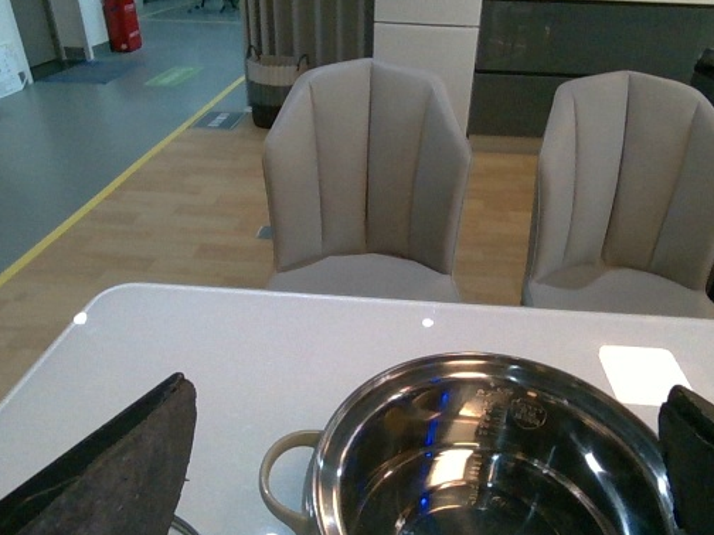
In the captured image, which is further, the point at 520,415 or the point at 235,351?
the point at 235,351

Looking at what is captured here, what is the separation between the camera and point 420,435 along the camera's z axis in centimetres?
43.4

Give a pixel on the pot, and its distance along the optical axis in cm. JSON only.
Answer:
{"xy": [488, 364], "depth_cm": 43.5}

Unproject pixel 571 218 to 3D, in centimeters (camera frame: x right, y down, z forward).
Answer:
(50.3, -11.4, 131.2)

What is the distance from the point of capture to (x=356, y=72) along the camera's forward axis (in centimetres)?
134.3

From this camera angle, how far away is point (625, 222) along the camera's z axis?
1.335m

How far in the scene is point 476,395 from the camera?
43.2cm

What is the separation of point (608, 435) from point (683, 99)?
113.0cm

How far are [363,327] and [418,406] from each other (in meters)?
0.307

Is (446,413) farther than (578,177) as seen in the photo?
No

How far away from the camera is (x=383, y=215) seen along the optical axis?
144.0cm

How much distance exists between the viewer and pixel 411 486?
1.426 ft

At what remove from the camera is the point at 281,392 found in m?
0.628

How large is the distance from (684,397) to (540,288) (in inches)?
50.45

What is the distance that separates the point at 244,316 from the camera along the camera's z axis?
2.462ft

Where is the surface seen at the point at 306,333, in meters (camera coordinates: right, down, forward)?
(-0.063, 0.084, 0.718)

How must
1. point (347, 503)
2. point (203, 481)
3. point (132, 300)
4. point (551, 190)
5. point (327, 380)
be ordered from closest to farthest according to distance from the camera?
point (347, 503) < point (203, 481) < point (327, 380) < point (132, 300) < point (551, 190)

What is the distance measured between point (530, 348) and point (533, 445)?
0.280 m
